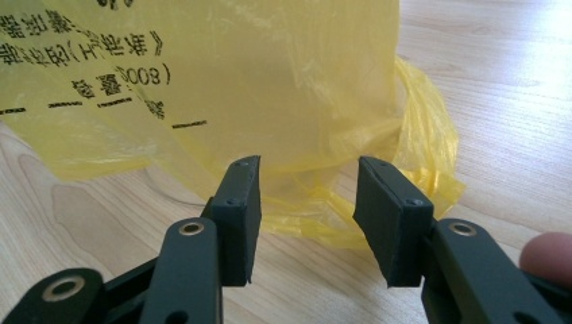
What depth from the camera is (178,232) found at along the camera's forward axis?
6.8cm

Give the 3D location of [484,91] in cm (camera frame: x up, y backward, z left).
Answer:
(4.7, -18.9, -13.0)

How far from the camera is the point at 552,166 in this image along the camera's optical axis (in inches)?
5.75

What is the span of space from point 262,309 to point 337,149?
0.273 feet

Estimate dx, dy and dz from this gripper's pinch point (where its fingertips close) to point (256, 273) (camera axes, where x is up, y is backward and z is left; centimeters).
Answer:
(-4.3, -2.2, 2.2)

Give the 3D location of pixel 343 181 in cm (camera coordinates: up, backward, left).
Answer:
(-1.0, -15.9, -3.2)

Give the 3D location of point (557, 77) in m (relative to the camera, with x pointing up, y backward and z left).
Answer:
(0.055, -0.186, -0.175)

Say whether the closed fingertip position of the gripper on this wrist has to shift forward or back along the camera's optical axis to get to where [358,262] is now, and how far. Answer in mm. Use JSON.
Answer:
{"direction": "forward", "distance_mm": 18}

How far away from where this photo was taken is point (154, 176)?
186 millimetres

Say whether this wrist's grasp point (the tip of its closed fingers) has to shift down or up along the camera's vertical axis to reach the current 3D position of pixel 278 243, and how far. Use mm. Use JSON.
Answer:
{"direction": "down", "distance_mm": 31}

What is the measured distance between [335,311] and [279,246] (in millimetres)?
38

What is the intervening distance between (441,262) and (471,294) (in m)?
0.01

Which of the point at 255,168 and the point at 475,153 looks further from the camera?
the point at 475,153

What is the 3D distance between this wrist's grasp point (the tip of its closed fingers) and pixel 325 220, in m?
0.04

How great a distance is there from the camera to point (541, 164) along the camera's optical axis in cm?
14.8

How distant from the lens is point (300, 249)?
0.456 feet

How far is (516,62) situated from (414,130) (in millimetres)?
127

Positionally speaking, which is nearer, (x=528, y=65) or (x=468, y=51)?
(x=528, y=65)

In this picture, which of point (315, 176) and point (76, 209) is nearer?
point (315, 176)

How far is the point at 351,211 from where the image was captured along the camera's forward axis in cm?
13.6

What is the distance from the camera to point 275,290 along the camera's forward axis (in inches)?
5.05

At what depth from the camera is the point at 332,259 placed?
0.13 metres

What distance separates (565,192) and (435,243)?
11.7cm

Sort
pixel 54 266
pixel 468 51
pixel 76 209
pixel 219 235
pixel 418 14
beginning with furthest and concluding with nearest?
pixel 418 14 → pixel 468 51 → pixel 76 209 → pixel 54 266 → pixel 219 235

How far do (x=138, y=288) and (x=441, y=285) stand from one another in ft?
0.23

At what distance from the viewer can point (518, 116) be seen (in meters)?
0.17

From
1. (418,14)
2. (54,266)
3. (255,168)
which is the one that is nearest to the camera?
(255,168)
